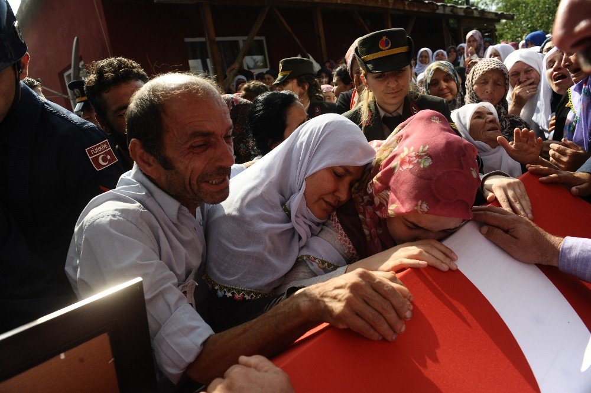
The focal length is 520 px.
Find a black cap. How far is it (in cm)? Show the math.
Position in the image: (385, 51)
Edge pixels: (355, 57), (413, 45)
Size in pixels = √((413 − 355)² + (57 − 45)²) = 59 px
Real size ≈ 22.4 cm
Depth = focal length × real size ÷ size in pixels = 520 × 22.4 ÷ 59 = 197.4 cm
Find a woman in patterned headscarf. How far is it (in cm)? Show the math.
Position in the image: (399, 205)
Edge pixels: (280, 290), (466, 141)
Size in pixels = √((466 − 280)² + (290 − 141)²) = 238 px
Real size ≈ 49.6 cm
Depth = focal length × real size ÷ size in pixels = 520 × 49.6 ÷ 238 = 108.4 cm
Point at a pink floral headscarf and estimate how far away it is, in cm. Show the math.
Position in the image: (416, 176)
Edge pixels: (361, 222), (464, 139)
Size in pixels = √((464 − 361)² + (222 − 139)²) = 132 px
Real size ≈ 26.6 cm
Depth = focal length × real size ÷ size in pixels = 520 × 26.6 ÷ 132 = 104.8 cm
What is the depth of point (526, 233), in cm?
112.4
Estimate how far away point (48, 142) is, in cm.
119.5
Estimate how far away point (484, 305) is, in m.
0.993
